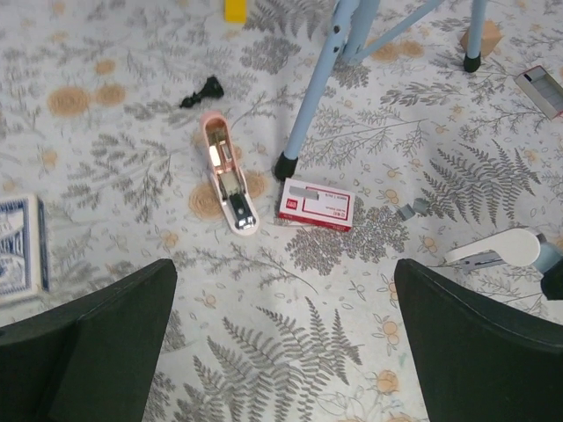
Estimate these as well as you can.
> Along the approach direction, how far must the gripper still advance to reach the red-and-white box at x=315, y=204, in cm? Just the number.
15.1
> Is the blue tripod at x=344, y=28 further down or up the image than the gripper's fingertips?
up
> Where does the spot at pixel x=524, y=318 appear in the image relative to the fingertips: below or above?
below
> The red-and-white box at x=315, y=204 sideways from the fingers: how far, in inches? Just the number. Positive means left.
-0.9
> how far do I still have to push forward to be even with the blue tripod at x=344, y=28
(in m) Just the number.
0.204
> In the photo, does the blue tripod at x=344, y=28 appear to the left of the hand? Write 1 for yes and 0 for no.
0
